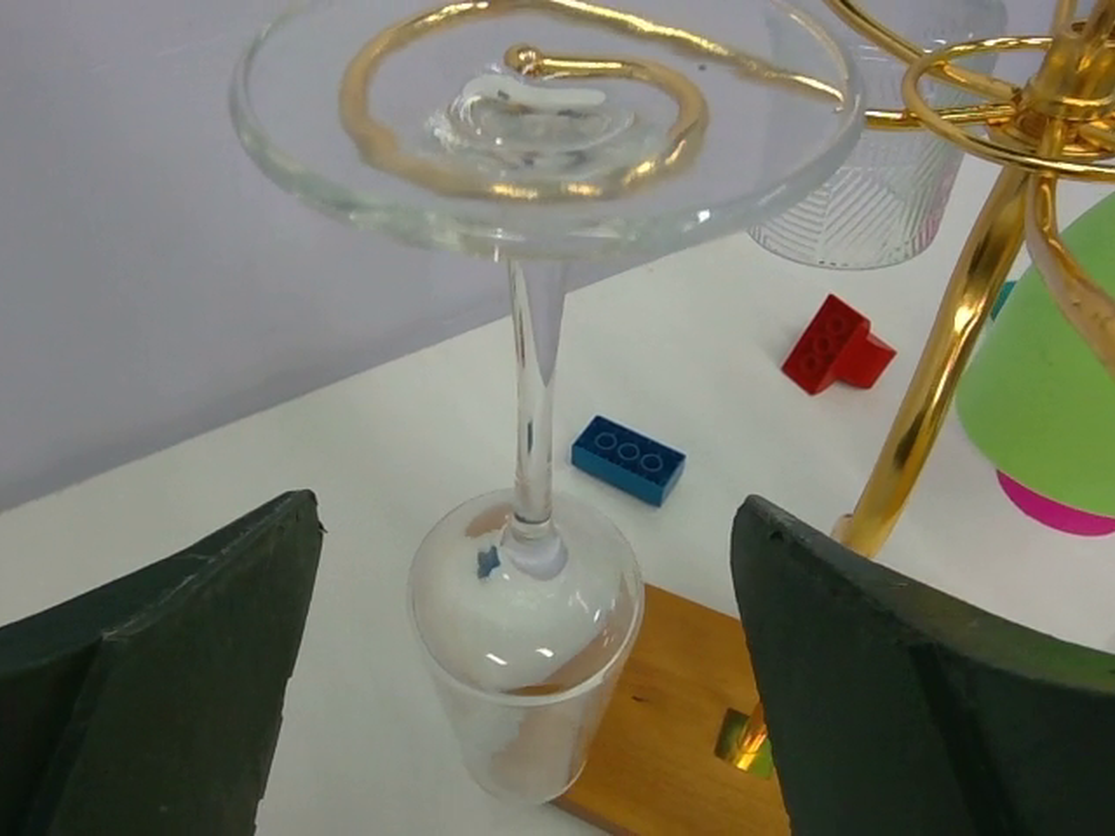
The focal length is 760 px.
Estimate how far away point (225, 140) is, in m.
0.42
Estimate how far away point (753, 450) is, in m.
0.49
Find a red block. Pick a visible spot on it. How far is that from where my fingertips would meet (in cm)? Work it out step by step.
Where the fingertips would meet: pixel (517, 516), depth ≈ 14.9 cm
Red block: pixel (840, 352), depth ≈ 50.8 cm
Ahead = object depth - fingertip depth = 50.8 - 14.9 = 35.9 cm
Right of the fingertips ≈ 21.9 cm
Down from the fingertips ≈ -6.4 cm
Total distance = sqrt(ahead^2 + right^2 + down^2) = sqrt(35.9^2 + 21.9^2 + (-6.4)^2) = 42.5 cm
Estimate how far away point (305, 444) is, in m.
0.51
